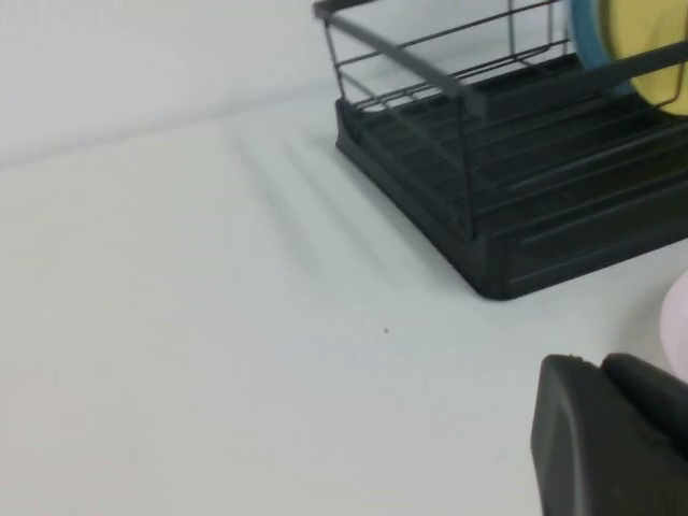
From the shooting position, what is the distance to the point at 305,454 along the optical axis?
344 mm

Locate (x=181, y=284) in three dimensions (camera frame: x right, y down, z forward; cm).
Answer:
(-12.2, 1.4, 50.9)

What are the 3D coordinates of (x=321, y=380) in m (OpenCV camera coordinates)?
(-0.009, 0.068, 0.389)

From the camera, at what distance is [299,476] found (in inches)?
13.10

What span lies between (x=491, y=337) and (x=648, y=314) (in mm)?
92

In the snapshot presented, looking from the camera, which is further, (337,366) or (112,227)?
(112,227)

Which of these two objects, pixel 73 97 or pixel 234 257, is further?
pixel 73 97

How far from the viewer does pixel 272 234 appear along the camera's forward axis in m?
0.546

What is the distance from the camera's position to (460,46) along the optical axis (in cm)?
80.4

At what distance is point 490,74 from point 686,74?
0.918 feet

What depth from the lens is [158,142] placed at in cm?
76.3

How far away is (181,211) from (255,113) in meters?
0.224

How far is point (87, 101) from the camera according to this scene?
730mm

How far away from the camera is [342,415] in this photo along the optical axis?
0.362m

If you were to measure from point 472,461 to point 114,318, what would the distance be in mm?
291

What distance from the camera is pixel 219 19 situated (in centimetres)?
71.4

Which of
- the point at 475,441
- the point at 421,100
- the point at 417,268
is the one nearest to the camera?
the point at 475,441

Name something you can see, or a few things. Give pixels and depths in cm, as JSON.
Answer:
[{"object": "plate", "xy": [677, 323], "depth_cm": 36.7}]
